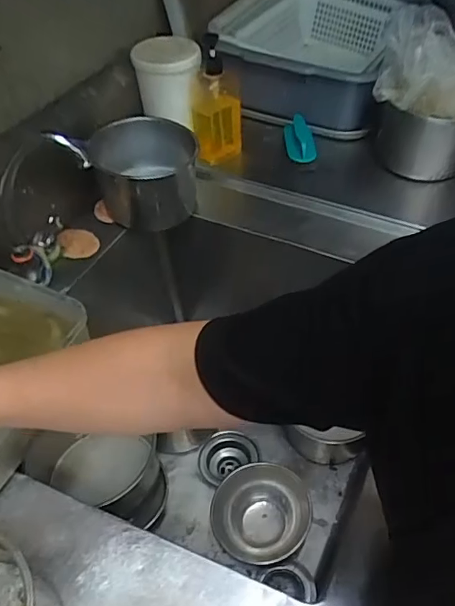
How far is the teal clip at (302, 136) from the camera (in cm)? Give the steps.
Edges: (295, 115), (307, 164)
Actual size ≈ 9.6 cm
Apparent size = √((307 - 295)² + (164 - 115)²) = 50 px
Focal length ≈ 490 px
Distance = focal length × actual size / apparent size = 490 × 9.6 / 50 = 94.1 cm
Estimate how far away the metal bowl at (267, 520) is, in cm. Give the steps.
Edges: (260, 462), (260, 566)
Actual size ≈ 18.2 cm
Apparent size = 566 - 462 = 104 px
Distance = focal length × actual size / apparent size = 490 × 18.2 / 104 = 85.8 cm
